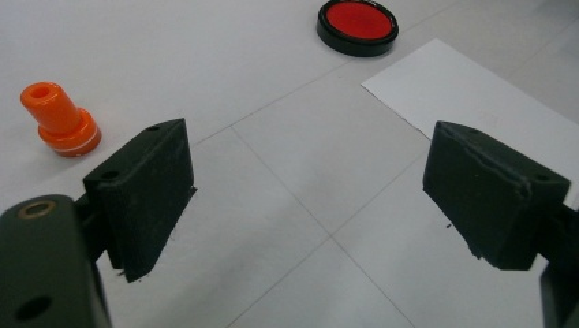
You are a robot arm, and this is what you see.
Input: The spot at (320, 64) or the spot at (134, 148), which one's closer?
Output: spot at (134, 148)
Input: Tell me which of the spot at (429, 81) and the spot at (216, 178) sits nearer to the lens.
Output: spot at (216, 178)
Input: In three-dimensional space, how far apart are the spot at (148, 301) and the spot at (236, 28) in cm? Just the number.
Output: 20.7
Input: From where this photo was taken, how far away is the spot at (236, 298) in cm? Just the number.
Output: 13.3
Input: Please tell me whether the spot at (236, 28) or the spot at (148, 301) is farther from the camera.
Output: spot at (236, 28)
